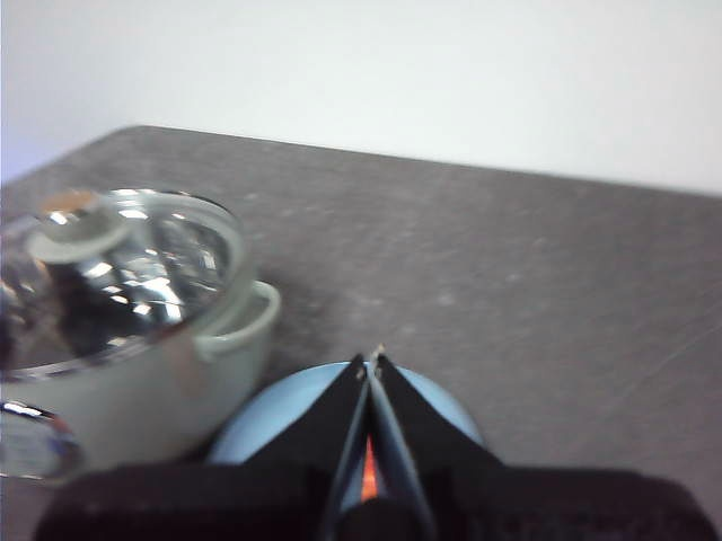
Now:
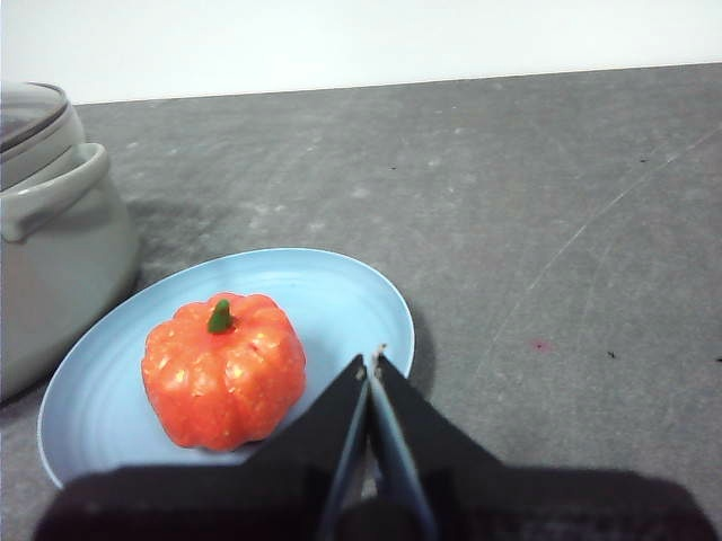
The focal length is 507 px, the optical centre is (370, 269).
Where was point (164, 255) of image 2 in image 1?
[282, 335]
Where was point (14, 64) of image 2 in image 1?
[149, 88]
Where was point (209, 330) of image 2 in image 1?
hidden
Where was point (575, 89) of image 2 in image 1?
[654, 211]
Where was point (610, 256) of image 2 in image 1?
[653, 422]
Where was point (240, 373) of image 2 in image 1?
hidden
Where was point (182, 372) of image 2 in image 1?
hidden
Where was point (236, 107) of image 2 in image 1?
[340, 167]
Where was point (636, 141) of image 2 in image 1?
[699, 293]
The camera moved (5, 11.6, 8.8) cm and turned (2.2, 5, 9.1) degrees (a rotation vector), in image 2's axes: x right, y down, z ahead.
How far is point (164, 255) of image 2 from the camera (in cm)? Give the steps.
Same point in image 1: (282, 335)
Lens distortion: small
Without the rotation = (282, 335) rotated by (-2.2, -5, -9.1) degrees = (249, 373)
Shift in y = 373 − 255 = 118 px
Pixels from centre = 373 − 269 = 104 px
Depth = (focal length × move down − pixels from centre × move ahead) ÷ shift = (507 × 11.6 − 104 × 8.8) ÷ 118 = (5881.2 − 915.2) ÷ 118 = 4966 ÷ 118 = 42.1 cm
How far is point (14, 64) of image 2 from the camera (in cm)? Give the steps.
Same point in image 1: (149, 88)
Lens distortion: small
Without the rotation = (149, 88) rotated by (-2.2, -5, -9.1) degrees = (72, 144)
Shift in y = 144 − 64 = 80 px
Pixels from centre = 144 − 269 = -125 px
Depth = (focal length × move down − pixels from centre × move ahead) ÷ shift = (507 × 11.6 − (-125) × 8.8) ÷ 80 = (5881.2 − (-1100)) ÷ 80 = 6981.2 ÷ 80 = 87.3 cm
